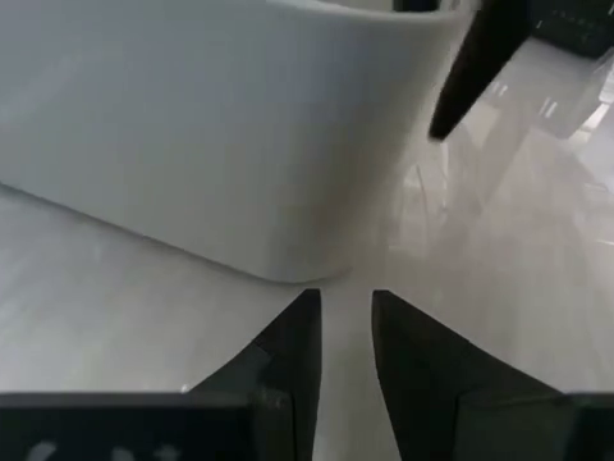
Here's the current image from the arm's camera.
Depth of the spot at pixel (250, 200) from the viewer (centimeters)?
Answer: 11.5 centimeters.
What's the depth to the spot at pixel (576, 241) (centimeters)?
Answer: 16.0 centimeters.
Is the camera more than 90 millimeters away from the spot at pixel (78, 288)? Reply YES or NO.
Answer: YES.
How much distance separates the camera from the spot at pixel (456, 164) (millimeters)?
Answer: 193 millimeters.
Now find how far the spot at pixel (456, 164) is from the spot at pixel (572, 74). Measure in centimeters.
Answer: 17.1 centimeters.
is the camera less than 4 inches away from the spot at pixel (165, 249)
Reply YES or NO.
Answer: NO.
